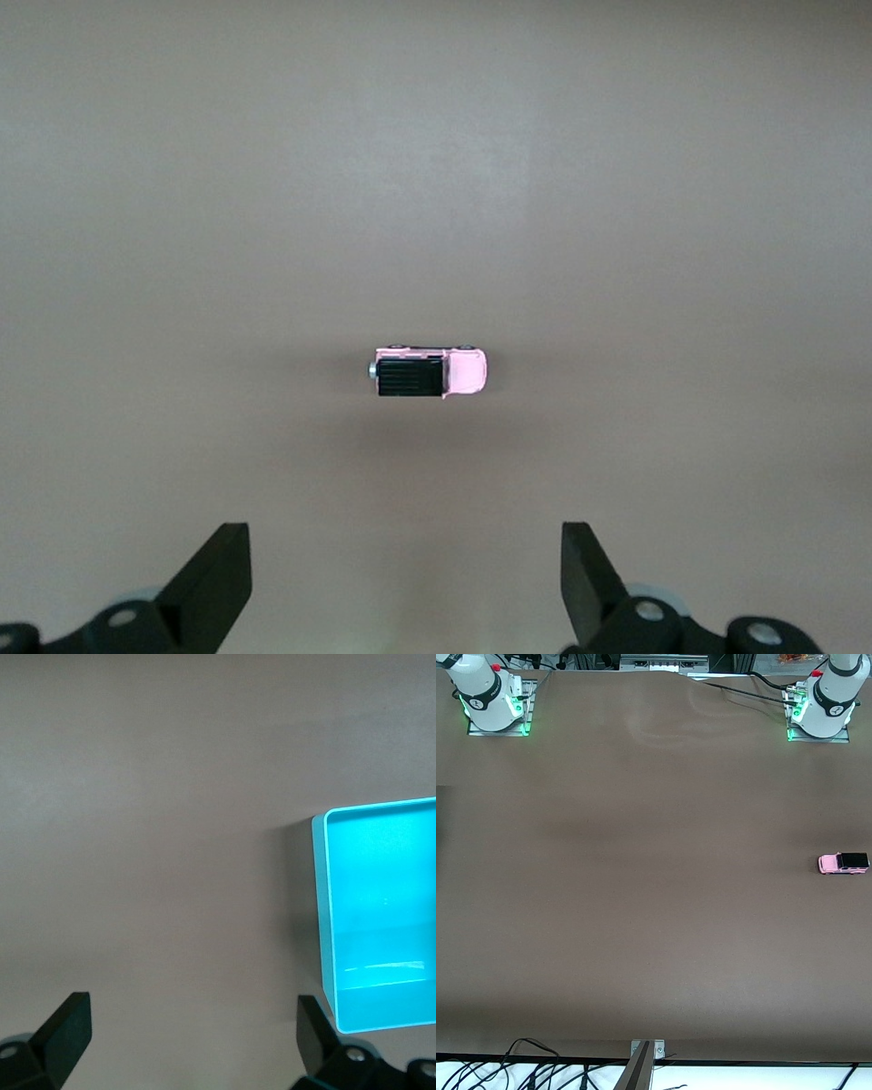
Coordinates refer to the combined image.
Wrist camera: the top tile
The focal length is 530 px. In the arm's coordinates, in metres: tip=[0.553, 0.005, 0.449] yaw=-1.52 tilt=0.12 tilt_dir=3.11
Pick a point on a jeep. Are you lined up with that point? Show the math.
Jeep: pixel (432, 376)
Spot straight below the gripper: (434, 306)
Offset right in the picture ≈ -0.003 m
Offset up in the picture ≈ -0.070 m
Picture right, in the arm's axes = (cos(yaw), sin(yaw)) = (cos(-1.52), sin(-1.52)) = (0.051, -0.999)
Picture up, in the arm's axes = (-sin(yaw), cos(yaw)) = (0.999, 0.051)
Move = offset right * picture right + offset up * picture up = -0.003 * (0.051, -0.999) + (-0.070) * (0.999, 0.051) = (-0.070, -0.001) m
Target = tip + move = (0.553, 0.005) + (-0.070, -0.001) = (0.483, 0.004) m
Distance to move = sqrt((-0.070)^2 + (-0.001)^2) = 0.070 m
Lined up (within 0.02 m)? 0.070 >= 0.02, so no
